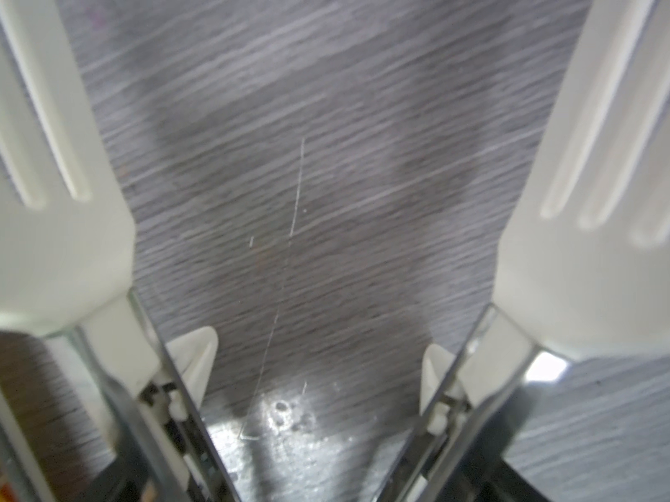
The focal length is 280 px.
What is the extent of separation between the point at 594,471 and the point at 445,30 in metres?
0.15

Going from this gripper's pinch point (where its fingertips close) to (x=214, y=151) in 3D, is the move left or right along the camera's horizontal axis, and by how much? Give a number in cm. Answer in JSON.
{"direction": "left", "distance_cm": 2.7}

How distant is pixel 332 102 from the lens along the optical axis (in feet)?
0.28

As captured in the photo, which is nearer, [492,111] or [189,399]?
[189,399]

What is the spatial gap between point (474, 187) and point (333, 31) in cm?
6.0

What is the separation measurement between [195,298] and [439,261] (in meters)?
0.08

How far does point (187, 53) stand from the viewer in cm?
7.9

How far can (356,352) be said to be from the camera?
0.310ft

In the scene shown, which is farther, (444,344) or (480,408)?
(444,344)

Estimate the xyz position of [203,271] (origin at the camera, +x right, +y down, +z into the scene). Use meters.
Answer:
(-0.043, 0.006, 0.087)

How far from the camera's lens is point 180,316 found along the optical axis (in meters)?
0.09

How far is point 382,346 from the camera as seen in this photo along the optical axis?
0.312ft

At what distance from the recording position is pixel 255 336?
0.09m

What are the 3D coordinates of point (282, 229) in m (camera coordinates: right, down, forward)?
(-0.017, -0.006, 0.087)

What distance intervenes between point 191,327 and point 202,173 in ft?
0.15

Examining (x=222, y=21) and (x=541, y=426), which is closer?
(x=222, y=21)

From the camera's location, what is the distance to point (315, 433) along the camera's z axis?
97 mm

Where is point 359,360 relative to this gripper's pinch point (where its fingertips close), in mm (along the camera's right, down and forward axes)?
(18, -17, 2)

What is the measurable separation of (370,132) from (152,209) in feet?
0.23

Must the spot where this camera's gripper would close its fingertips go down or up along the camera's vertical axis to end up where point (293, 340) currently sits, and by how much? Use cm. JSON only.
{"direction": "up", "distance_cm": 2.4}

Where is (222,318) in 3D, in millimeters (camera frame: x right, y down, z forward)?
(-37, 21, 89)

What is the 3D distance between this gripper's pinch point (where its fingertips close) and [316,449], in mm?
15

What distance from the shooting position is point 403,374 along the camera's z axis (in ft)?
0.32

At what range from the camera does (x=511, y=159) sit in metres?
0.09

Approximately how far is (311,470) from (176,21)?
0.463 ft
